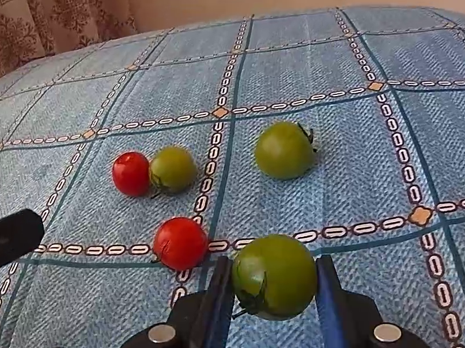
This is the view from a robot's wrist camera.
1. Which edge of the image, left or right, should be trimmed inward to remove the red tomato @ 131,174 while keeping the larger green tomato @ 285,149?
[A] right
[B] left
[B]
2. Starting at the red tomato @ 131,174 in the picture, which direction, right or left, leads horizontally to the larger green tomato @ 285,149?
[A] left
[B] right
[B]
